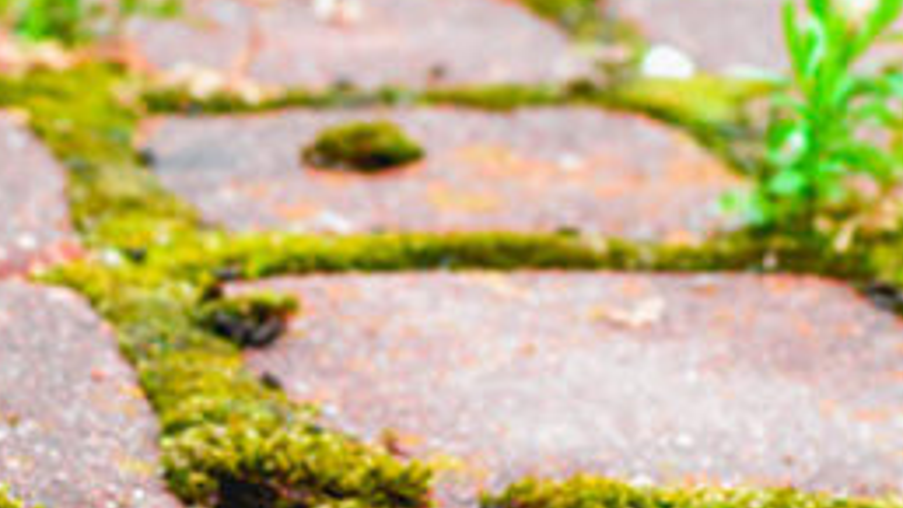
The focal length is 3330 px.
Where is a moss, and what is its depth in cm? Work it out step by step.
Position in the image: (362, 148)
Opposite edges: (302, 148), (421, 145)
Apparent size = √((421 - 302)² + (148 - 145)²) = 119 px
True size ≈ 2.9 cm
Distance from the camera = focal length · true size / apparent size = 3330 · 2.9 / 119 = 81.2 cm
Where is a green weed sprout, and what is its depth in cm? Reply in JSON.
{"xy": [873, 85], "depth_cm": 74.8}
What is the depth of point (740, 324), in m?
0.730
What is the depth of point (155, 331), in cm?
70.0
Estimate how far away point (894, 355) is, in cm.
71.3
